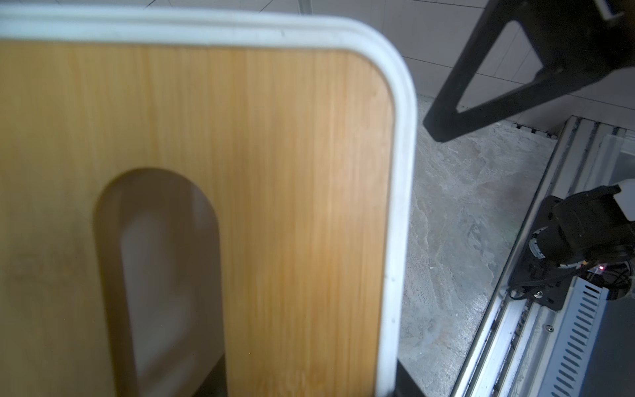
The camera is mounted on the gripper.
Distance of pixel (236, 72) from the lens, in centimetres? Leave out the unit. 5.4
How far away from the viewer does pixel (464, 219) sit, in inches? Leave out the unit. 18.2
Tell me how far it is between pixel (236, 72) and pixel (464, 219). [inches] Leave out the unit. 21.1
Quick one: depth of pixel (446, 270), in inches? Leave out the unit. 16.9
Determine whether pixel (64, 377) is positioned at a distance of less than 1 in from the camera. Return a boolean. False
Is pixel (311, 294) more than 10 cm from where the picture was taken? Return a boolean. False
